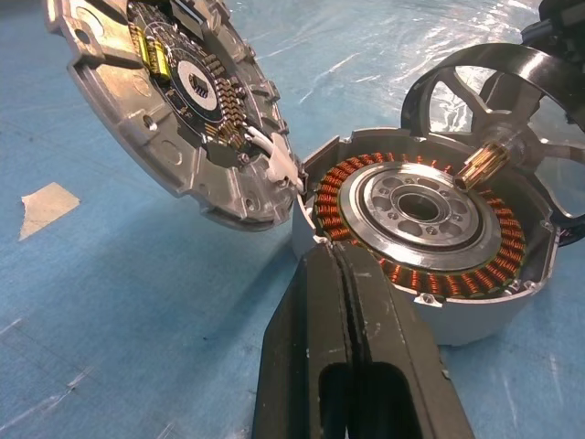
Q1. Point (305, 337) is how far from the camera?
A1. 2.4 in

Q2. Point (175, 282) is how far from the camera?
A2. 5.4 in

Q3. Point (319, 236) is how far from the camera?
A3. 5.0 in

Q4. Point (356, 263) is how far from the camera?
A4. 3.2 in

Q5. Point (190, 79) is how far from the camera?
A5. 4.1 in

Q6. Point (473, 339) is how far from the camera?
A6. 4.6 in

